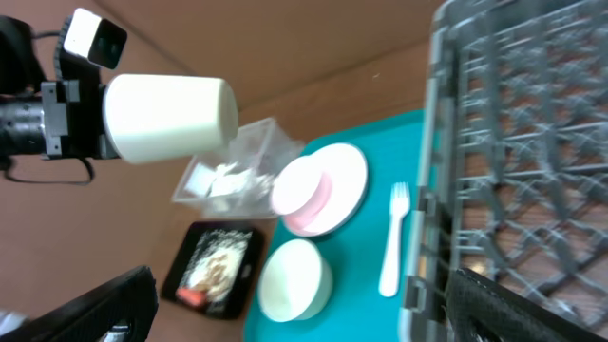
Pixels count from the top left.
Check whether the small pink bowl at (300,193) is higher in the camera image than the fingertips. yes
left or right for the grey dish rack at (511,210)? right
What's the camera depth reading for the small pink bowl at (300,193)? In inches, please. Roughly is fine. 21 in
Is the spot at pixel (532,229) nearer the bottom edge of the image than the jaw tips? no
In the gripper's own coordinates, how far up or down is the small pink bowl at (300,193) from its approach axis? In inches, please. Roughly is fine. 7 in down
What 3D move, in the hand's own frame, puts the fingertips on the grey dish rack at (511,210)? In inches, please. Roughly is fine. 9 in right; 4 in down; 9 in forward
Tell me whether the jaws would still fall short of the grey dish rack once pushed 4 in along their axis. yes
